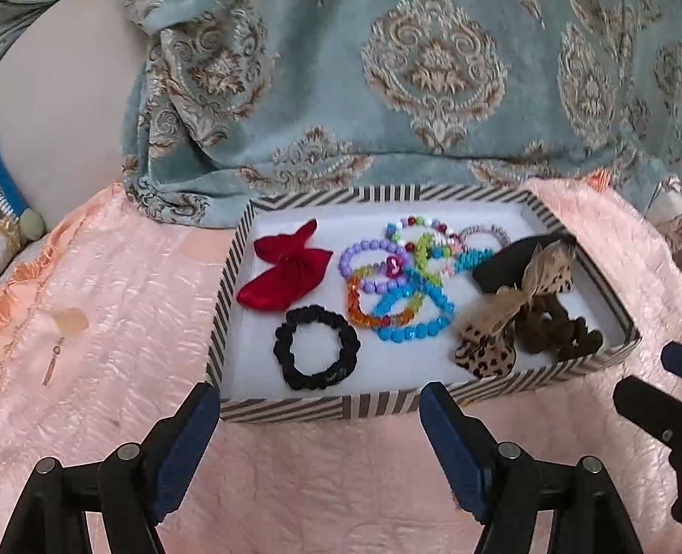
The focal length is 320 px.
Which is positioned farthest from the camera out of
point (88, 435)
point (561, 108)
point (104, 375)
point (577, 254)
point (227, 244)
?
point (561, 108)

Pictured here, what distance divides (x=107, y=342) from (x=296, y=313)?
0.627ft

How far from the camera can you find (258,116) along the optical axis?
39.2 cm

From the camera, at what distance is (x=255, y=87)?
36.6 centimetres

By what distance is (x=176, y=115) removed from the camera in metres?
0.360

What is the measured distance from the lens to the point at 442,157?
1.345 feet

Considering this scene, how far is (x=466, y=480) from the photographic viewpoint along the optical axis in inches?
2.66

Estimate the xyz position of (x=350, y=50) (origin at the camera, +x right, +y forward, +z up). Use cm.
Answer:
(1.8, 35.2, 30.9)

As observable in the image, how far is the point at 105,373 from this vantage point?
186mm

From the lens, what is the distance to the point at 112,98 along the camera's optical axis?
0.377 m

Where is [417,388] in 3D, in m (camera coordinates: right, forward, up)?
(0.041, 0.158, -0.059)

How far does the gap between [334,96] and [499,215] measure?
26.0 cm

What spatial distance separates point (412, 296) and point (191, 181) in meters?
0.331

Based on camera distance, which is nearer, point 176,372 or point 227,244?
point 176,372

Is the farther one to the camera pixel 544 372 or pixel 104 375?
pixel 104 375

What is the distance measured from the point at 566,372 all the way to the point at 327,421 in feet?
0.555

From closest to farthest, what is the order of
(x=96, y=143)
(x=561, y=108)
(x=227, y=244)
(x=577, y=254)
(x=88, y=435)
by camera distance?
(x=88, y=435)
(x=577, y=254)
(x=227, y=244)
(x=561, y=108)
(x=96, y=143)

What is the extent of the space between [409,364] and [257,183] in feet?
1.018

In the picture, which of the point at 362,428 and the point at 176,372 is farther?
the point at 176,372

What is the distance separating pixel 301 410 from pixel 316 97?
0.384m

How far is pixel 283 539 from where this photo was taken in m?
0.127

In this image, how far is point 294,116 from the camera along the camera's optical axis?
1.291ft

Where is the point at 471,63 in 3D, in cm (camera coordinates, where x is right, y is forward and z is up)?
(18.9, 35.1, 30.6)
